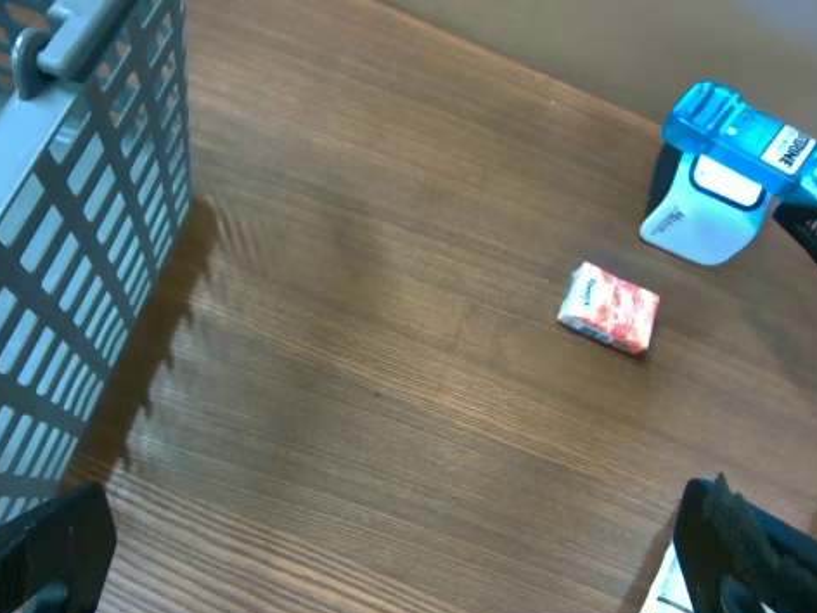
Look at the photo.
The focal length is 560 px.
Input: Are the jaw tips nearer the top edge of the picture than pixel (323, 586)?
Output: yes
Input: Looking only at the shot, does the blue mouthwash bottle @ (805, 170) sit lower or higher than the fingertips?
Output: higher
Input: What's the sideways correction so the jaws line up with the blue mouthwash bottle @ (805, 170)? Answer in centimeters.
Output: right by 28.4 cm
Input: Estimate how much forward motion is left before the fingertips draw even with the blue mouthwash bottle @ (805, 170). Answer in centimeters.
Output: 32.1 cm
